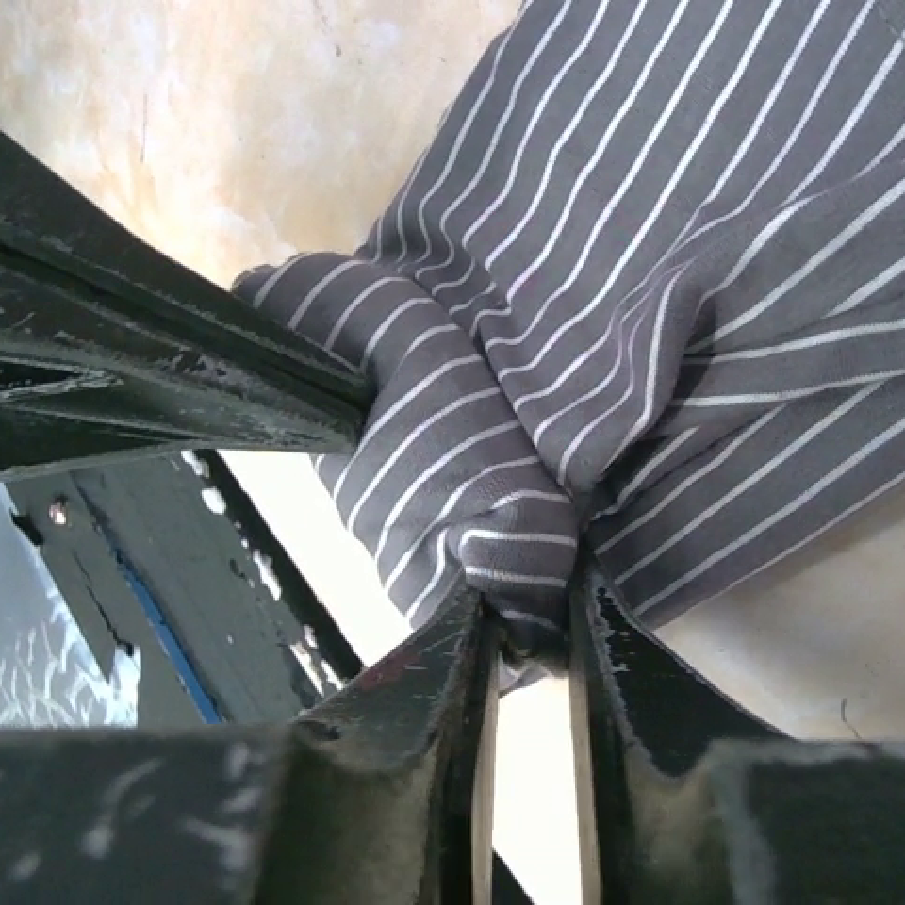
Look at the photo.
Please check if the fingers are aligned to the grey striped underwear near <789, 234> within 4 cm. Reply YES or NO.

NO

